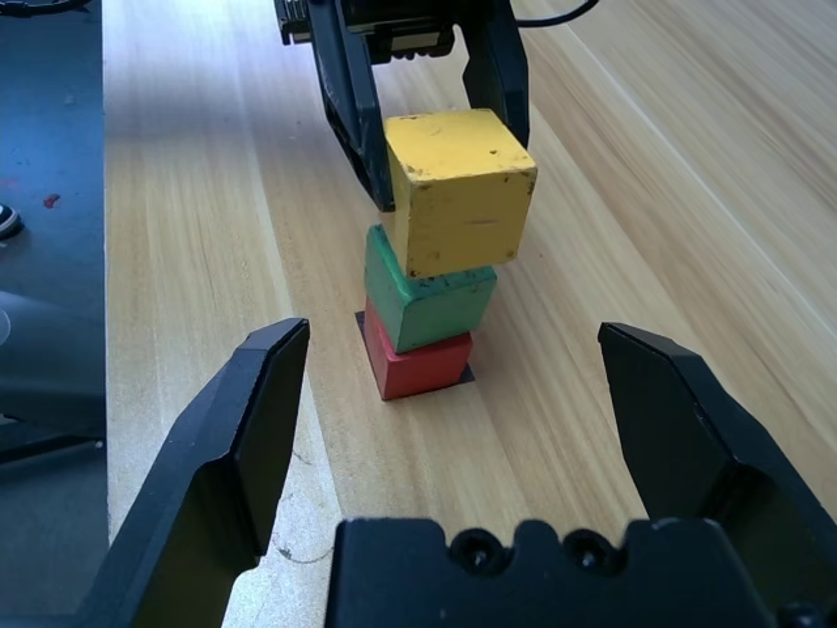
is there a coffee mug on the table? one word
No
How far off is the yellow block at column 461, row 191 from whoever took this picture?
6.0 inches
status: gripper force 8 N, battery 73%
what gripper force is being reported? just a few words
8 N
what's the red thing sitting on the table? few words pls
a red block
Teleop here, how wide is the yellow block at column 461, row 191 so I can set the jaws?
1.7 inches
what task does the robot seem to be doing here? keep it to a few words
stacking colored blocks
